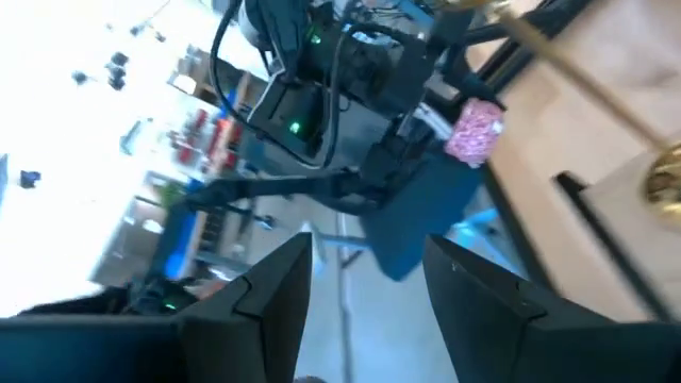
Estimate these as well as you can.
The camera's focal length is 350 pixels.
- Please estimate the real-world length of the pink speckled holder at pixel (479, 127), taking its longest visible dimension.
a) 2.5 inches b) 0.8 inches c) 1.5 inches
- a)
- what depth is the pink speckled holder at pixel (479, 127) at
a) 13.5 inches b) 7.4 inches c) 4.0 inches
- a)
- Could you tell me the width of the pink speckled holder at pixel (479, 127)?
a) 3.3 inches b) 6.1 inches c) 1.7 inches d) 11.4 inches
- c)
